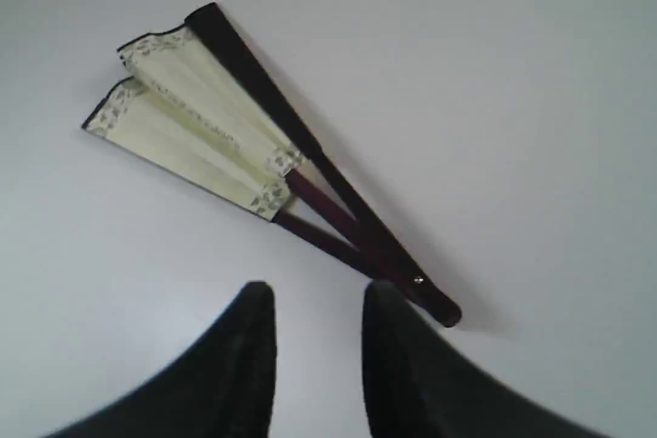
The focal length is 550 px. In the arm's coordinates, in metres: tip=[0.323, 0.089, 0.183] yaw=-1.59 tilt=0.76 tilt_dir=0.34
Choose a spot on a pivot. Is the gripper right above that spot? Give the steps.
Pivot: pixel (417, 280)
Going straight down, the gripper lands at: (433, 370)
Offset right in the picture ≈ -0.003 m
Offset up in the picture ≈ 0.045 m
Picture right, in the arm's axes = (cos(yaw), sin(yaw)) = (cos(-1.59), sin(-1.59)) = (-0.019, -1.000)
Picture up, in the arm's axes = (-sin(yaw), cos(yaw)) = (1.000, -0.019)
Move = offset right * picture right + offset up * picture up = -0.003 * (-0.019, -1.000) + 0.045 * (1.000, -0.019) = (0.045, 0.002) m
Target = tip + move = (0.323, 0.089) + (0.045, 0.002) = (0.368, 0.091) m
Distance to move = sqrt(0.045^2 + 0.002^2) = 0.045 m
Lined up (within 0.02 m)? 0.045 >= 0.02, so no
